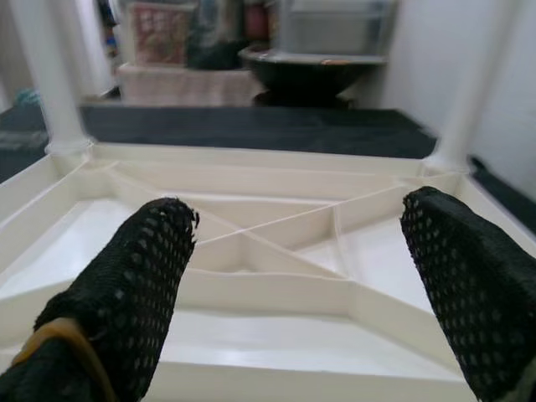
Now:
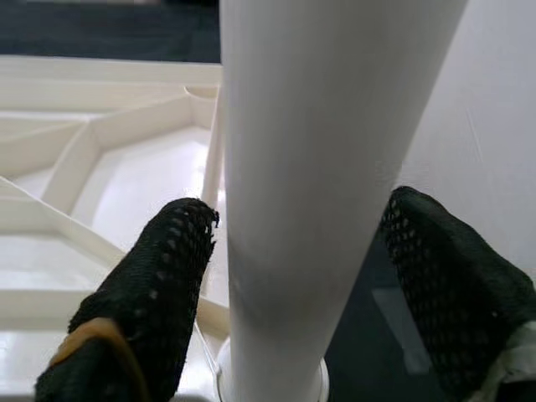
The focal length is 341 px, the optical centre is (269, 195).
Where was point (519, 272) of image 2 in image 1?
on the gripper
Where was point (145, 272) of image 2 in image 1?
on the gripper
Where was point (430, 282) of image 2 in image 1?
on the gripper
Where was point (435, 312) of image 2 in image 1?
on the gripper
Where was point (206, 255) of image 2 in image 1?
on the gripper
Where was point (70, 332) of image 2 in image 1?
on the gripper
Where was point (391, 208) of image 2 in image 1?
on the gripper
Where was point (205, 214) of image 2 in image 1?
on the gripper
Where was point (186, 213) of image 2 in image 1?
on the gripper
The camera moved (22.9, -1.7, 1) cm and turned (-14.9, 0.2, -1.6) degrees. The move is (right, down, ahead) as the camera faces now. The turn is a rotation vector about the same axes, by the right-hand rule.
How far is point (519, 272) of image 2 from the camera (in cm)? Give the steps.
In image 1: it moves with the camera, so can't triangulate
Depth ≈ 6.2 cm
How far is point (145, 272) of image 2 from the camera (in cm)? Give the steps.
In image 1: it moves with the camera, so can't triangulate
Depth ≈ 6.2 cm
